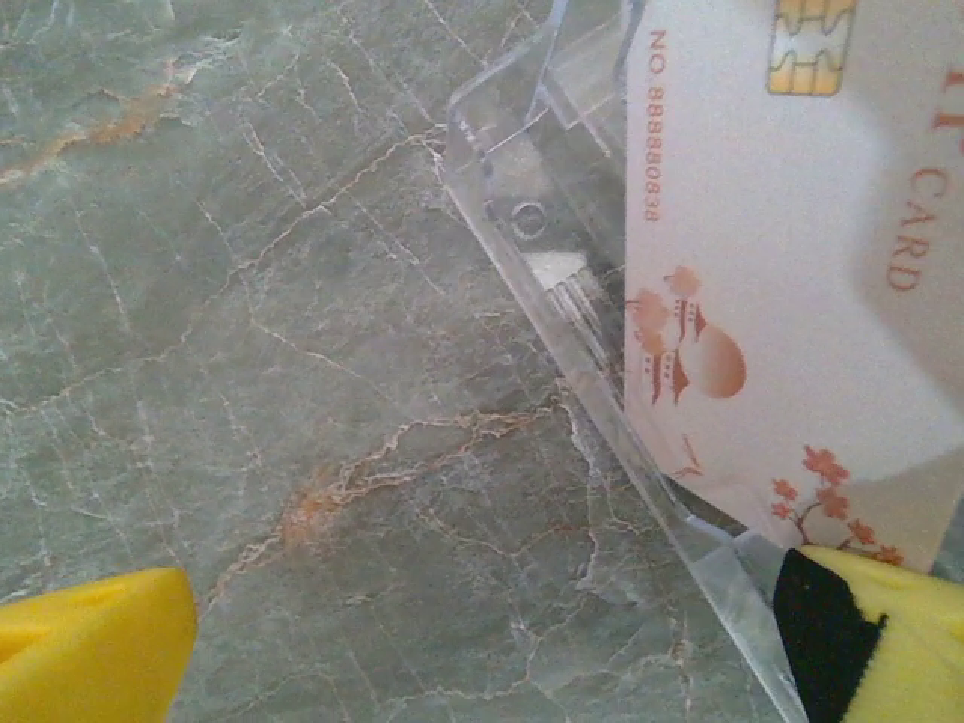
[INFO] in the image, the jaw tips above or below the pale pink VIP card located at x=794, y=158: below
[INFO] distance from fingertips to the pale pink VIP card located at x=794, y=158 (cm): 7.4
